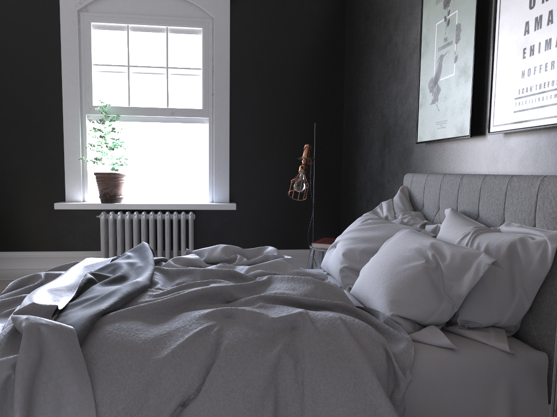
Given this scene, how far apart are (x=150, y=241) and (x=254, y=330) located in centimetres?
369

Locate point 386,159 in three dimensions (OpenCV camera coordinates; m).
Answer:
(0.99, -0.54, 4.43)

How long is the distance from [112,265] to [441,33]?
259cm

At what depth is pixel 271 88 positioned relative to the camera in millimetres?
5760

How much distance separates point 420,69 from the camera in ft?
11.7

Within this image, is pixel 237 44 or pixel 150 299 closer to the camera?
pixel 150 299

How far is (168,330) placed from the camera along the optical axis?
6.30ft

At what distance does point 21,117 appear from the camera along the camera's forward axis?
543cm

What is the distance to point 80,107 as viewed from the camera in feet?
17.7

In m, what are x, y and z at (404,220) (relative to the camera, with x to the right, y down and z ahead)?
(0.82, 0.02, 3.13)

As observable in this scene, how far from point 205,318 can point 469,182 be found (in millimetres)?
1651

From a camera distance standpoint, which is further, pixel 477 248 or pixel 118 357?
pixel 477 248

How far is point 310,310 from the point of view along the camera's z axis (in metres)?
2.14

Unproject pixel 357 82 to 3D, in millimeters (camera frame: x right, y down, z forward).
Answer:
(871, -1508, 5344)

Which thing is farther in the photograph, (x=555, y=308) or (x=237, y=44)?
(x=237, y=44)

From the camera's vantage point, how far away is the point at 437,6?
3.31 metres

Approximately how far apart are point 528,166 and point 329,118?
3654 millimetres

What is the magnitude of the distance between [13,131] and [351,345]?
5.04 metres

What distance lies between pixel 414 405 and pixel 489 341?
43 cm

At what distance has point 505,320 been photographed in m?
2.11

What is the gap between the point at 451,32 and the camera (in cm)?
311

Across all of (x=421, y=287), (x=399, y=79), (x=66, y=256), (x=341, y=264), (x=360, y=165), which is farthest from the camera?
(x=66, y=256)

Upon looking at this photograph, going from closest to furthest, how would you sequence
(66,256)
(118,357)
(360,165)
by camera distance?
(118,357)
(360,165)
(66,256)
